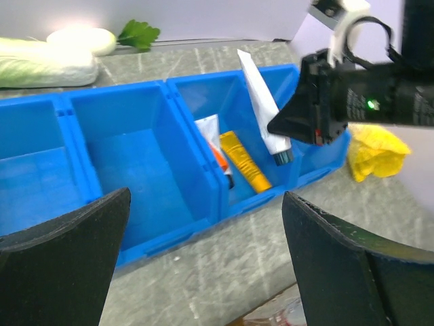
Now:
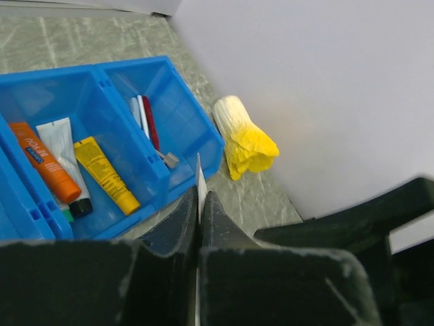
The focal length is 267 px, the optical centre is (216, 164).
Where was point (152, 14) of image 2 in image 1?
[274, 40]
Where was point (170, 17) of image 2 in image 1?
[289, 41]
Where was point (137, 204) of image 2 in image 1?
[269, 185]
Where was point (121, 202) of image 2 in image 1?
[255, 183]
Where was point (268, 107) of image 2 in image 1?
hidden
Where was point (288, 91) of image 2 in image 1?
hidden
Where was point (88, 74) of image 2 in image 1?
[235, 77]
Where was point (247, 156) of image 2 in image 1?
[373, 154]
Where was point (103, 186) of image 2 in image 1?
[240, 169]
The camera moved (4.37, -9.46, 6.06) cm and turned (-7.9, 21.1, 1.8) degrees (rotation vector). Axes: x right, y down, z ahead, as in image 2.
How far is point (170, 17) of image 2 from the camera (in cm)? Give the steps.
In image 1: (289, 41)
Lens distortion: small
With the camera's turn undone = (289, 41) rotated by (7.9, -21.1, -1.8) degrees = (186, -3)
Parallax in y = -3 - 17 = -20 px
Pixels from centre = -3 - 164 = -167 px
Depth = (focal length * move down - pixels from centre * move ahead) / parallax = (267 * (-9.46) - (-167) * 6.06) / (-20) = (-2525.82 - (-1012.02)) / (-20) = -1513.8 / (-20) = 75.7 cm
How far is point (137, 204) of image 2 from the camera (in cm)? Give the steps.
In image 1: (269, 185)
Lens distortion: small
With the camera's turn undone = (269, 185) rotated by (7.9, -21.1, -1.8) degrees = (169, 148)
Parallax in y = 148 - 204 = -56 px
Pixels from centre = 148 - 164 = -16 px
Depth = (focal length * move down - pixels from centre * move ahead) / parallax = (267 * (-9.46) - (-16) * 6.06) / (-56) = (-2525.82 - (-96.96)) / (-56) = -2428.86 / (-56) = 43.4 cm
